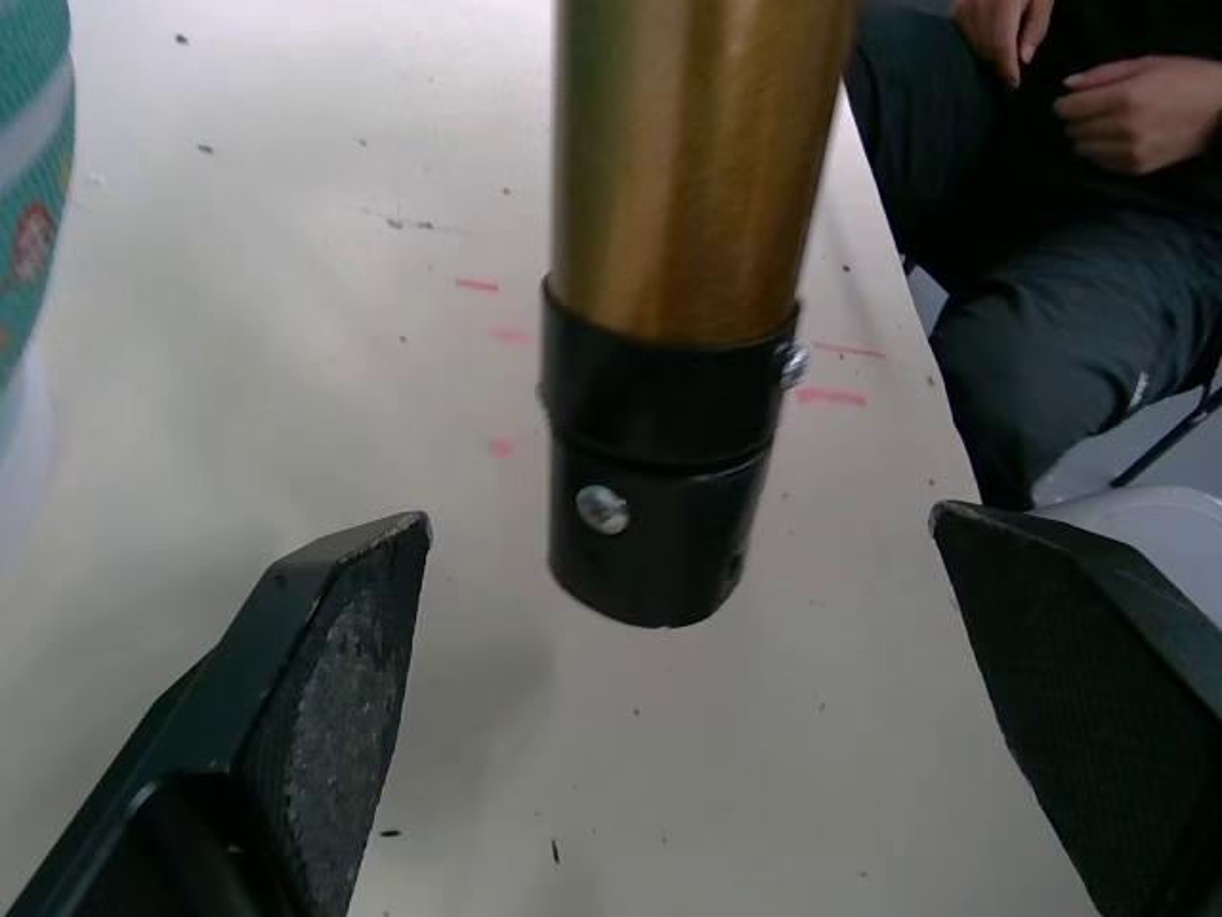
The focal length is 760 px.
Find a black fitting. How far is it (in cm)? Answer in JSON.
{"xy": [659, 425], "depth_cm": 7.5}
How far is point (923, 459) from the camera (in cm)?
19.7
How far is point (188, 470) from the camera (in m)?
0.146
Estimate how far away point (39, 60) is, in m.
0.102
